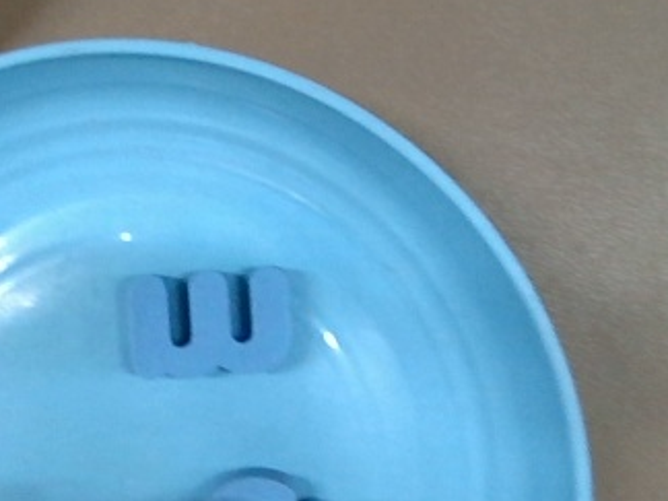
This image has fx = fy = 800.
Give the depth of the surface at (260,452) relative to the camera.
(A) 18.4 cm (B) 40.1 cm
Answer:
A
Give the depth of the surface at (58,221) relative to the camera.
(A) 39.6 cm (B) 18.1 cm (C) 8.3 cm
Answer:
B
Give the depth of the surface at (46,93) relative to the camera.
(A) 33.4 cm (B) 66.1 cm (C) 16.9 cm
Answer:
C
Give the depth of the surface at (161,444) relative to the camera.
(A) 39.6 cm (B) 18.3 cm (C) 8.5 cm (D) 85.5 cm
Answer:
B
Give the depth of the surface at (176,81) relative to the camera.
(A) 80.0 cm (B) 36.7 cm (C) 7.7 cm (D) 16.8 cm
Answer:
D
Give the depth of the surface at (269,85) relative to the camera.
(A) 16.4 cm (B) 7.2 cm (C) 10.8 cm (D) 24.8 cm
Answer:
A
